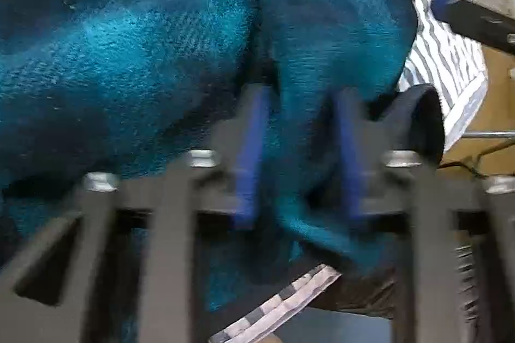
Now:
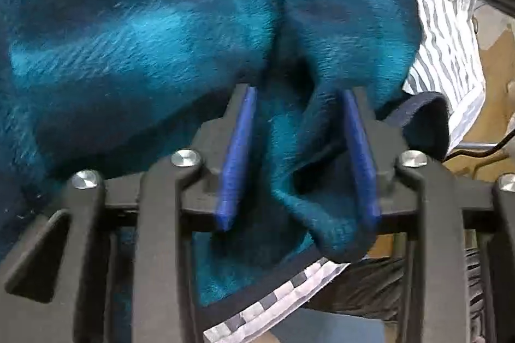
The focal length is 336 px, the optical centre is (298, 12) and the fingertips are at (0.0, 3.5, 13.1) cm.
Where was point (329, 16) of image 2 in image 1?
[311, 10]
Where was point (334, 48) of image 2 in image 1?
[318, 46]
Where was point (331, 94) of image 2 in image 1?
[317, 96]
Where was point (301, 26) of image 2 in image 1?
[280, 23]
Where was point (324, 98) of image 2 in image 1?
[309, 100]
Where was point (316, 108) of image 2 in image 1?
[301, 111]
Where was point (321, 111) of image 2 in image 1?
[307, 114]
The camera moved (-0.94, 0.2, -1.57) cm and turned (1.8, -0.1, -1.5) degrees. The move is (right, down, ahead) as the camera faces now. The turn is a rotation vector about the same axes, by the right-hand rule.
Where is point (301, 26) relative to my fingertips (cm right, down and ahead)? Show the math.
Same point in image 1: (280, 23)
Lens distortion: small
Corrected for the turn = (280, 23) rotated by (-1.8, 0.1, 1.5) degrees = (280, 33)
Disparity in x = 280 − 301 = -21 px
Pixels from centre = 280 − 298 = -18 px
Depth = (focal length × move right − pixels from centre × move ahead) / disparity = (336 × (-0.94) − (-18) × (-1.57)) / (-21) = (-315.84 − 28.26) / (-21) = -344.1 / (-21) = 16.4 cm
Right of the camera = (x − centre x) × depth / focal length = (301 − 298) × 16.4 / 336 = 0.1 cm
Down from the camera = (y − centre y) × depth / focal length = (26 − 12) × 16.4 / 336 = 0.7 cm
Offset = (right, down, depth) − fingertips = (0.1, 0.7, 16.4) − (0.0, 3.5, 13.1) = (0.1, -2.8, 3.3) cm
Between the fingers? no
